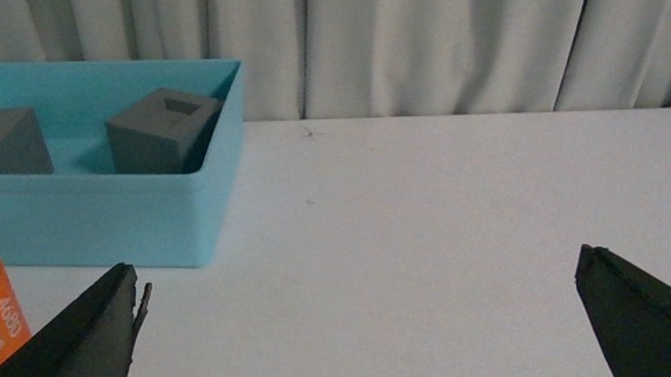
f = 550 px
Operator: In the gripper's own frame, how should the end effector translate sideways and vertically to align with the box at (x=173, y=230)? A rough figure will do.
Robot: left: 0.11 m, then down: 0.22 m
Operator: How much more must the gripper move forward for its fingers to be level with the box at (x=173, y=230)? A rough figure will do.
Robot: 0.28 m
